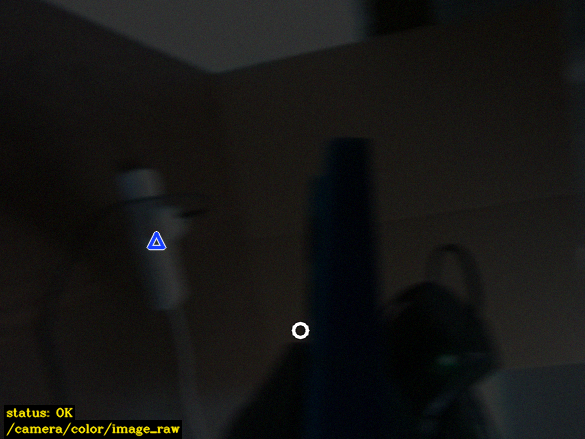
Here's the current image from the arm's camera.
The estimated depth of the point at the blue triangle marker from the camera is 573 millimeters.
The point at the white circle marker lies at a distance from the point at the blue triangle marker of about 583 millimeters.
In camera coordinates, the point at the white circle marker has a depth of 1052 millimeters.
